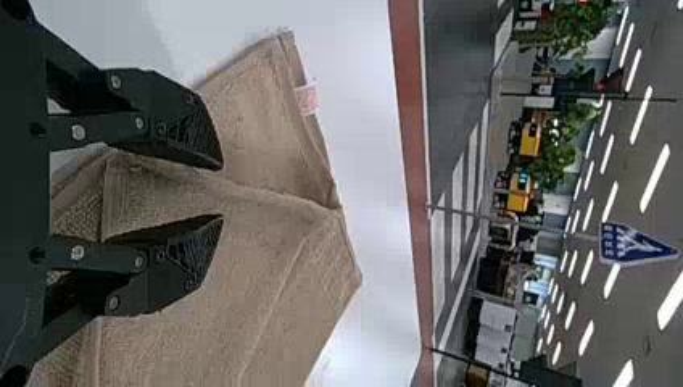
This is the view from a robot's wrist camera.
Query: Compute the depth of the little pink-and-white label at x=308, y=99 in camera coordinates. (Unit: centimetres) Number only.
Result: 30.5
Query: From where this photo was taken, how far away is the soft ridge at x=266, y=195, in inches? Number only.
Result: 10.8
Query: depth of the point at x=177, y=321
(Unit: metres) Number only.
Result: 0.234
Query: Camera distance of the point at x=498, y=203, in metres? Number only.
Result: 7.974
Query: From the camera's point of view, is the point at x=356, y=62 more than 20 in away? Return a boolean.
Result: False
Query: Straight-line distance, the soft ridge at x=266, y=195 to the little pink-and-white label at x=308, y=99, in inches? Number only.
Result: 3.7
